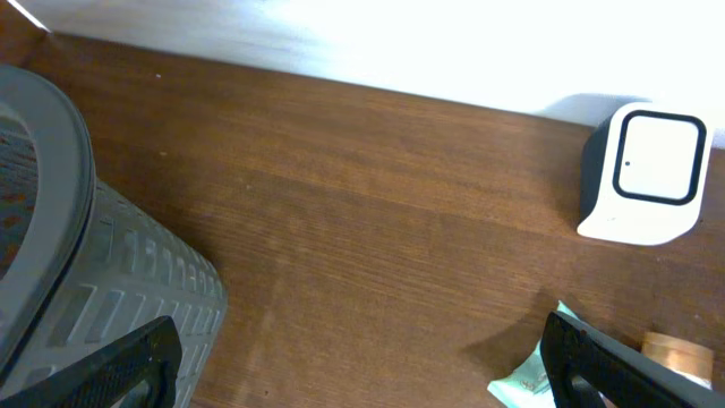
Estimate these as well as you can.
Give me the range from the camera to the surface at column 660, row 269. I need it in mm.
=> 387 millimeters
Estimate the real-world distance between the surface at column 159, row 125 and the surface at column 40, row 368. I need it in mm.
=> 400 millimeters
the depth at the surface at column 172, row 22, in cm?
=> 47.8 centimeters
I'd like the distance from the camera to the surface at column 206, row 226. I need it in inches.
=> 17.2 inches
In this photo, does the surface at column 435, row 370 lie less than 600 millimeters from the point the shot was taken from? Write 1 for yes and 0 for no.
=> 1
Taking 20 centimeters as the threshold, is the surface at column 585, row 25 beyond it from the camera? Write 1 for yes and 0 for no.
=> 1
